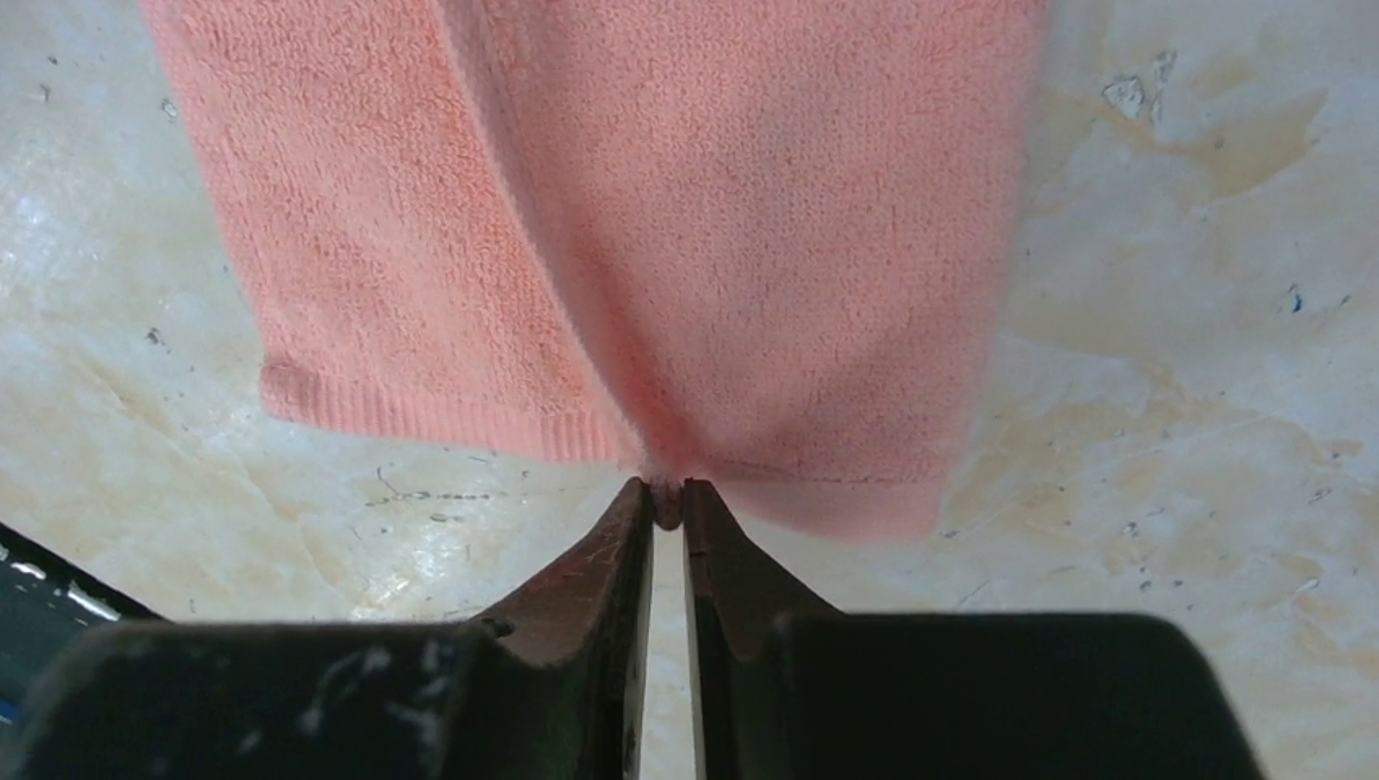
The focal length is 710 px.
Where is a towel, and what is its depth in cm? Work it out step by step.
Position in the image: (620, 223)
Edge pixels: (236, 269), (1002, 269)
Span in the image = 1002 - 236 = 766 px
Physical span ≈ 15.6 cm
Distance = focal length · physical span / span in the image = 710 · 15.6 / 766 = 14.5 cm
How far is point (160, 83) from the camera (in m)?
0.128
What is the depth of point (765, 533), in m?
0.174
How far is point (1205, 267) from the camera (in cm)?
13.6
